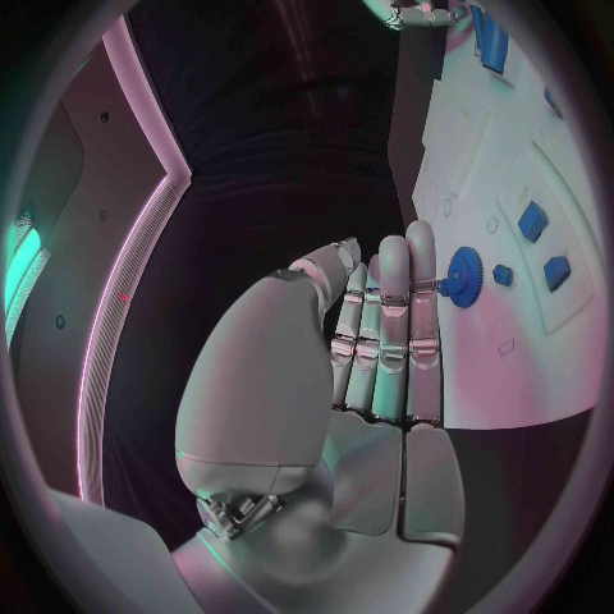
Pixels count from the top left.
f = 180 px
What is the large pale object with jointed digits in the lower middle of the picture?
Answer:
A robotic hand
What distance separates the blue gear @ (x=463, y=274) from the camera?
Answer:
15.5 cm
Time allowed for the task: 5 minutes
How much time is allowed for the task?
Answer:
The task is allowed 5 minutes.
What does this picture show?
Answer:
A wide-angle view of a grey robotic hand beside a white work surface with several blue parts on it, against a dark background.
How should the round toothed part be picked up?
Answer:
Grip it gently by its rim
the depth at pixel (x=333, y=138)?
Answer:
84.0 cm
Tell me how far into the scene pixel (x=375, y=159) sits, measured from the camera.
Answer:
82.4 cm
